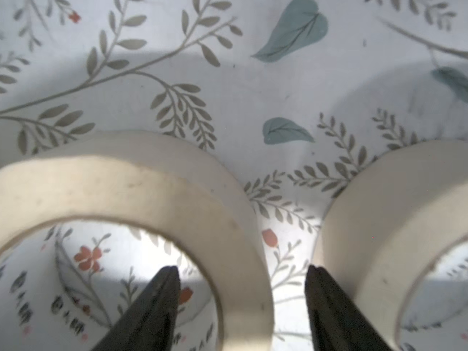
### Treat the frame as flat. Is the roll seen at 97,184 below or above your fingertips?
Above.

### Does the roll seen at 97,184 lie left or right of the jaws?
Left.

